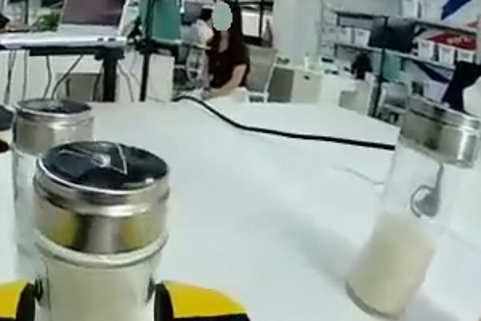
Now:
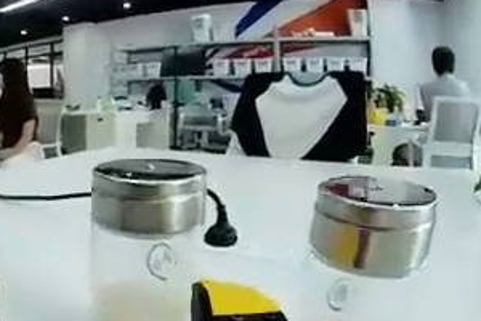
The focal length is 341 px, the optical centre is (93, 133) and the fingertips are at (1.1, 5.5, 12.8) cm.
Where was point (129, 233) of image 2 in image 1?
[429, 151]
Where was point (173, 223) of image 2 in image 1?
[460, 152]
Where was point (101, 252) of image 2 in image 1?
[397, 170]
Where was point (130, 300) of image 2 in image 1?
[402, 227]
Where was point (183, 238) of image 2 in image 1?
[458, 170]
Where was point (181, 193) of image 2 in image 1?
[470, 127]
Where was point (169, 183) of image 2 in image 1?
[463, 116]
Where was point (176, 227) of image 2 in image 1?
[460, 156]
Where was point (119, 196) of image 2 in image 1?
[427, 116]
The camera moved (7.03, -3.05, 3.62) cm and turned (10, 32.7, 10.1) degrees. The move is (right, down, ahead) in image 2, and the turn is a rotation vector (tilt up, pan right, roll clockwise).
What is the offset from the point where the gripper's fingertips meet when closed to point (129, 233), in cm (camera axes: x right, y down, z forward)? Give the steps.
Match in image 1: (429, 151)
Lens distortion: too large to triangulate
Estimated depth ≈ 13.8 cm
Right of the camera ≈ 1.5 cm
Down from the camera ≈ 4.2 cm
From the fingertips = (right, down, depth) - fingertips = (1.5, 4.2, 13.8) - (1.1, 5.5, 12.8) = (0.4, -1.3, 1.0) cm
Between the fingers? maybe
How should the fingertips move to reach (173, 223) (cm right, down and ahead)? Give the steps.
Match in image 1: (460, 152)
Lens distortion: too large to triangulate
Estimated depth ≈ 13.5 cm
Right of the camera ≈ 3.3 cm
Down from the camera ≈ 3.8 cm
From the fingertips = (right, down, depth) - fingertips = (3.3, 3.8, 13.5) - (1.1, 5.5, 12.8) = (2.2, -1.7, 0.7) cm
Between the fingers? maybe
